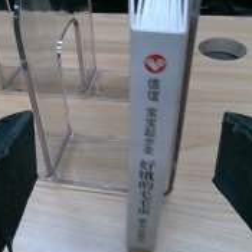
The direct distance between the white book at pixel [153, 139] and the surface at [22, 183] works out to 6 centimetres.
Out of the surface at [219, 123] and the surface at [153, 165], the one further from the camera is the surface at [219, 123].
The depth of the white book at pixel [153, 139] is 12 centimetres.
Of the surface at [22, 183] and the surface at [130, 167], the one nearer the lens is the surface at [22, 183].
